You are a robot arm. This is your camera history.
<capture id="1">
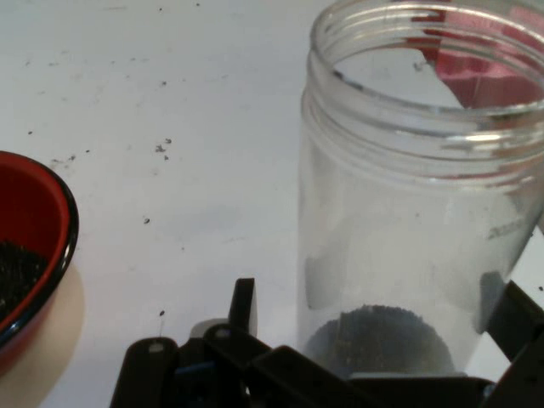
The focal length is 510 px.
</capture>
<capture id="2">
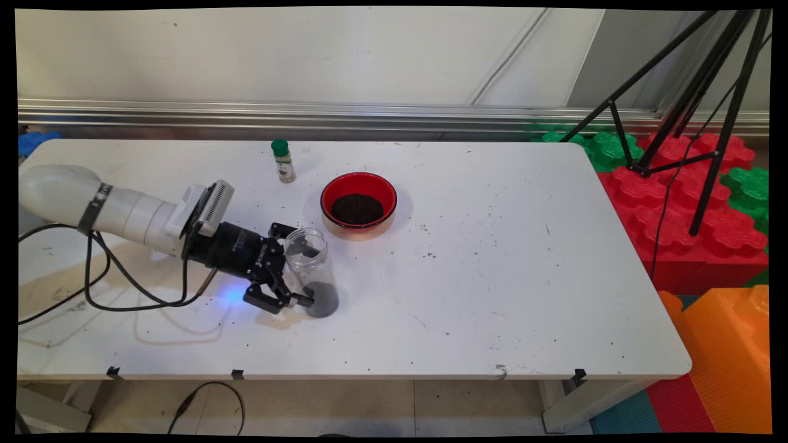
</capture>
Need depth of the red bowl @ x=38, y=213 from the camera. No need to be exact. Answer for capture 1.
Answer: 28 cm
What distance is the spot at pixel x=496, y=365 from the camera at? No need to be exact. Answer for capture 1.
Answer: 25 cm
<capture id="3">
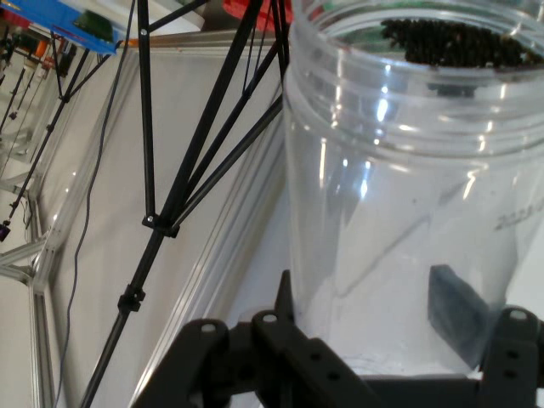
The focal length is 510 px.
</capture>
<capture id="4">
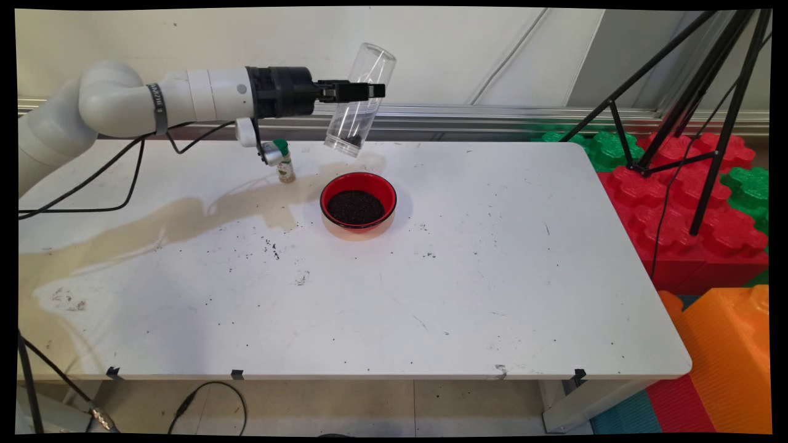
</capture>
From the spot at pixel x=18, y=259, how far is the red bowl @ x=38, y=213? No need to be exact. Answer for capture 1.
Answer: 3 cm
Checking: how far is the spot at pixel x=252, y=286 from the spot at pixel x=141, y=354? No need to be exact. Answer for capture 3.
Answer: 60 cm
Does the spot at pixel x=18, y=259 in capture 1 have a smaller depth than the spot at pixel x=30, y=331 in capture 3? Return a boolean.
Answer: True
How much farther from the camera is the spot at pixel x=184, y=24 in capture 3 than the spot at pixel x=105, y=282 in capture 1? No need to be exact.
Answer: 94 cm
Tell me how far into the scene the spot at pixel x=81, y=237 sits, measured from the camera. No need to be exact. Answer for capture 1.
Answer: 32 cm
